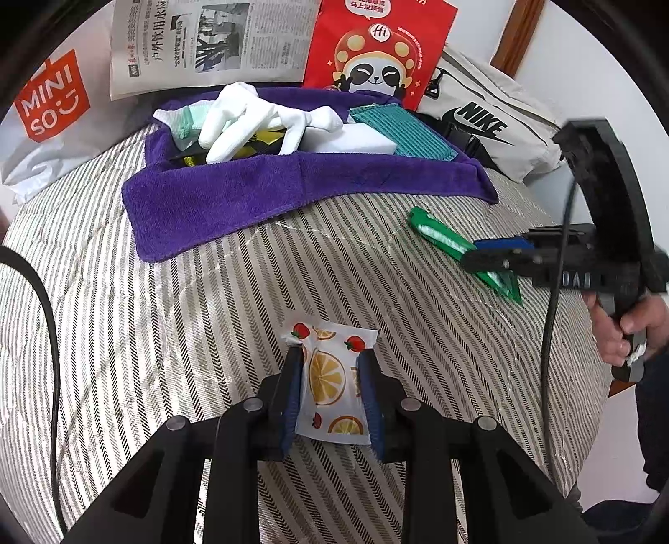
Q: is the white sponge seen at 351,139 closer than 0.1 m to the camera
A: no
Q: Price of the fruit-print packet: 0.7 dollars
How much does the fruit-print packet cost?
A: It costs 0.7 dollars.
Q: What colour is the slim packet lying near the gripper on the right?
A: It is green.
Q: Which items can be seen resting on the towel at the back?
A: White gloves, a white block and a teal cloth are among the items on it.
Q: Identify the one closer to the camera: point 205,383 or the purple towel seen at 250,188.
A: That would be point 205,383.
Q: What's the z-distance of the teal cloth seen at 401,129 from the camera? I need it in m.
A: Close to 0.252 m.
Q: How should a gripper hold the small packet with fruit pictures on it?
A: Pinch it gently by its sides so the packet isn't crushed or torn.
